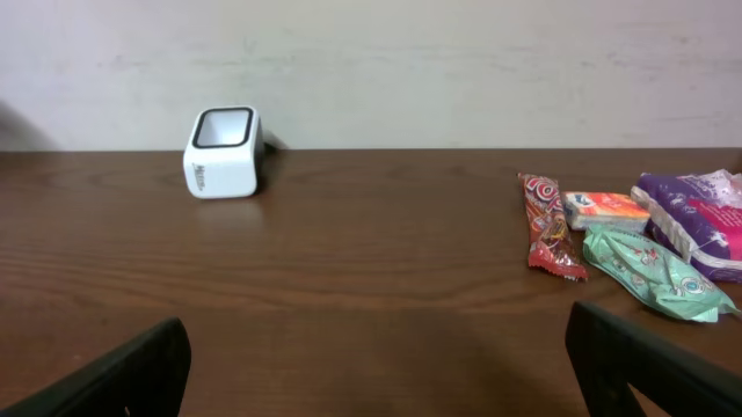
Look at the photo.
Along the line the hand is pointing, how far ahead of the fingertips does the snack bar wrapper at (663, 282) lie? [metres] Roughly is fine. 0.18 m.
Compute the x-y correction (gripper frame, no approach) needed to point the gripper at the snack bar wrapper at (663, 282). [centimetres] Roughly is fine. Right by 24 cm, then down by 11 cm.
